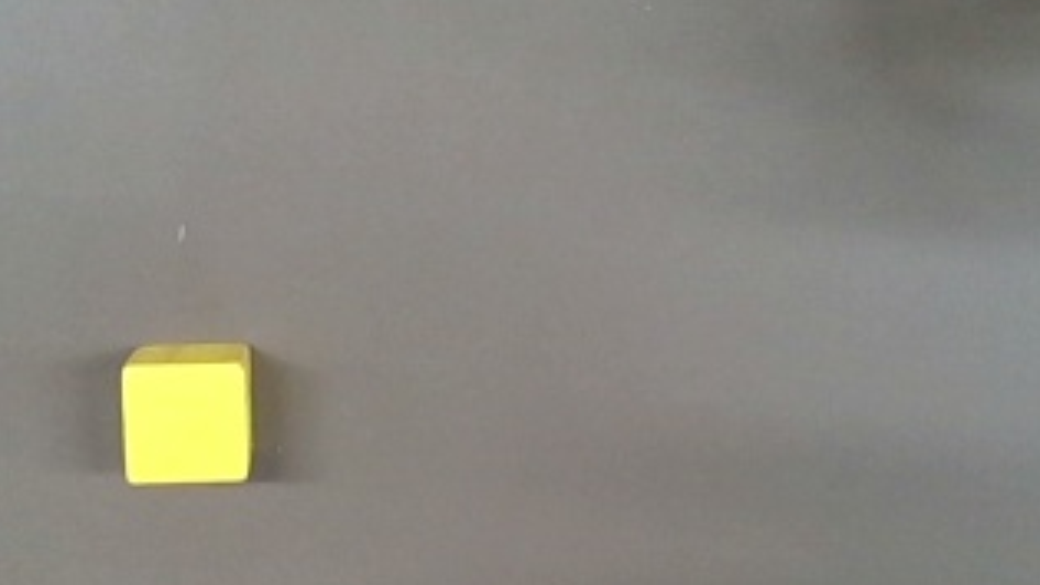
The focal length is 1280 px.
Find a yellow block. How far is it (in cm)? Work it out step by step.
Position in the image: (186, 394)
Edges: (184, 344), (189, 480)
Size in pixels = √((189 - 184)² + (480 - 344)²) = 136 px
True size ≈ 5.5 cm
Distance = focal length · true size / size in pixels = 1280 · 5.5 / 136 = 51.8 cm
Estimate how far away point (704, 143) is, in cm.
54.9
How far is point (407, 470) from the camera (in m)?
0.573
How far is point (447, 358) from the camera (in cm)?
56.4
